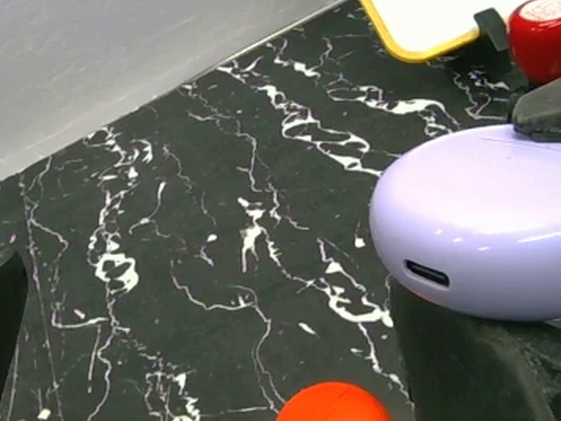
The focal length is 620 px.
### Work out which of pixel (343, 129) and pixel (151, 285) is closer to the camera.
pixel (151, 285)

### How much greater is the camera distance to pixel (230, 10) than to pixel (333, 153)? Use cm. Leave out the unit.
15.1

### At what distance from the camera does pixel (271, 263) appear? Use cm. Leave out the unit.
34.5

